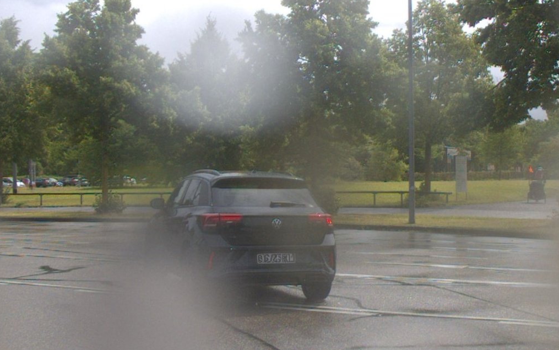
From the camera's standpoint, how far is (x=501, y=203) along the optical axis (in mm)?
38887

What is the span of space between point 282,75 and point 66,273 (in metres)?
17.7

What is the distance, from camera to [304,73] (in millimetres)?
31860

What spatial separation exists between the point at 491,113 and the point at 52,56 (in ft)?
57.8

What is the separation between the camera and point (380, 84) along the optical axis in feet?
102

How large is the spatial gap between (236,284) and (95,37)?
3037cm

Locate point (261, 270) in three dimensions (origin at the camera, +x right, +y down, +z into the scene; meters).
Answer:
(-0.19, 1.00, 9.77)

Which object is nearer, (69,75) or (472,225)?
(472,225)

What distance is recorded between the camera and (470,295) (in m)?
11.4

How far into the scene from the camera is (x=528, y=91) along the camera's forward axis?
27.1 metres

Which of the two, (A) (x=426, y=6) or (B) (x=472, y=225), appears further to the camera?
(A) (x=426, y=6)

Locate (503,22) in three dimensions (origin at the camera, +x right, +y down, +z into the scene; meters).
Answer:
(7.00, -4.55, 27.49)

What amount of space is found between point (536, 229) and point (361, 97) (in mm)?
9290

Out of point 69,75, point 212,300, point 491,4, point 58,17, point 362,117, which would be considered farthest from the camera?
point 58,17

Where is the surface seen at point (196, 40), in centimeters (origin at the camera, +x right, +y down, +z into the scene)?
(-427, -660, 4611)

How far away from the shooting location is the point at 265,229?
9.89m

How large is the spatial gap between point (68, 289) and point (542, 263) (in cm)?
856

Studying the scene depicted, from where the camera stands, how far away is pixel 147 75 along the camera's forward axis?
38.3 metres

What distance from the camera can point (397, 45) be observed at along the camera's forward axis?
132 feet

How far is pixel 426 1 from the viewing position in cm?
4020

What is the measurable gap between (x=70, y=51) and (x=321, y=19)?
10.9 meters

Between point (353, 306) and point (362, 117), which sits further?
point (362, 117)

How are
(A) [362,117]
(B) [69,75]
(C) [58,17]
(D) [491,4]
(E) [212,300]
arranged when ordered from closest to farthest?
(E) [212,300], (D) [491,4], (A) [362,117], (B) [69,75], (C) [58,17]
